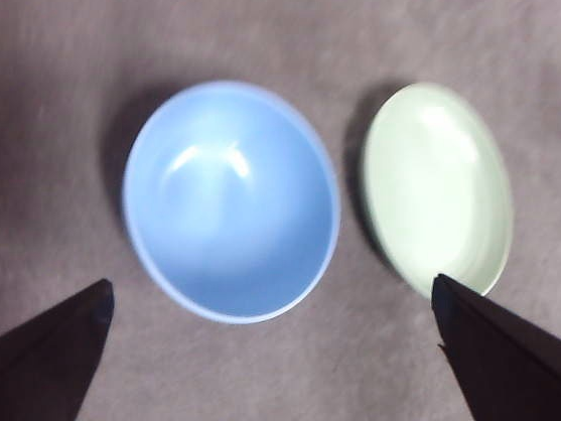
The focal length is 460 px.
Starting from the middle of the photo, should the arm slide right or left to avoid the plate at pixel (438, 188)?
left
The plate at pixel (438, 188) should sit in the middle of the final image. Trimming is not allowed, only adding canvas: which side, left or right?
right
